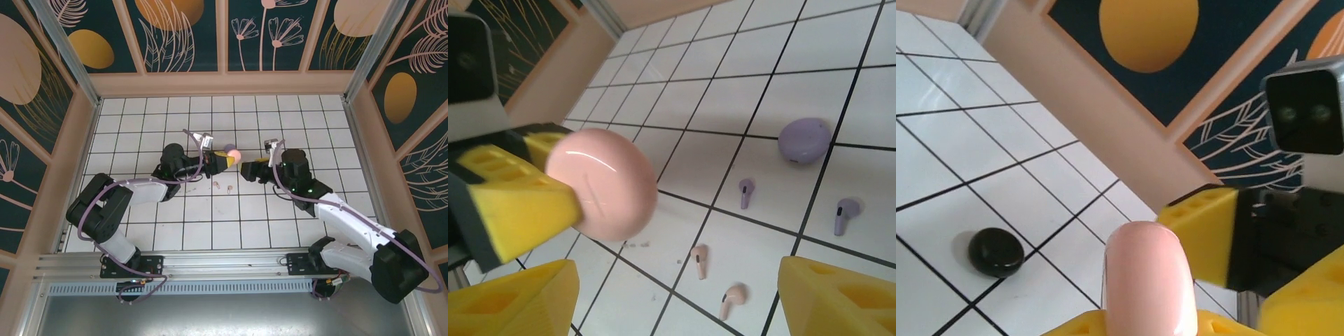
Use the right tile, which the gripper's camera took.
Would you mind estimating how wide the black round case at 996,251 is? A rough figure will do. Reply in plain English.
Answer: Close to 47 millimeters.
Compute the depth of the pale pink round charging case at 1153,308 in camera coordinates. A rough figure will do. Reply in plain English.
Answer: It's 71 millimeters away.
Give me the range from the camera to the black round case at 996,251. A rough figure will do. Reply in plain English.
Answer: 306 millimeters.
